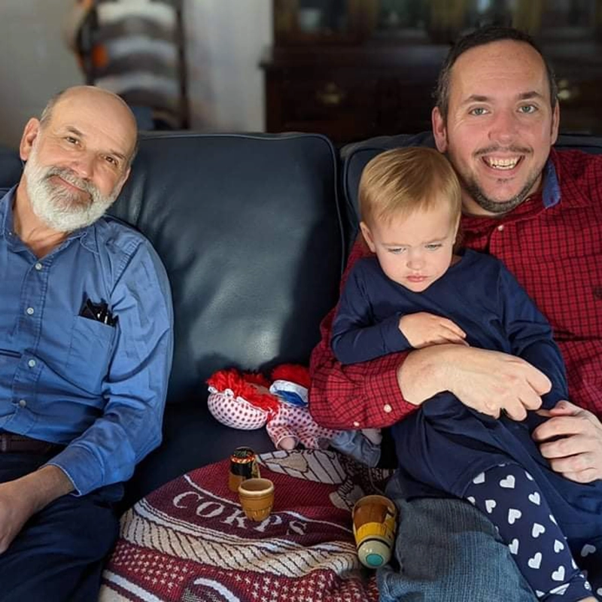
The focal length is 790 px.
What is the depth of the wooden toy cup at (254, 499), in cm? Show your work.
Edges: (256, 477), (256, 521)
True span ~ 7.6 cm
Span in pixels = 521 - 477 = 44 px
Depth = focal length * true span / span in pixels = 790 * 7.6 / 44 = 136.5 cm
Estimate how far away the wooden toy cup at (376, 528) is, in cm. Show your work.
Edges: (374, 495), (374, 569)
True span ~ 12.4 cm
Span in pixels = 569 - 495 = 74 px
Depth = focal length * true span / span in pixels = 790 * 12.4 / 74 = 132.4 cm
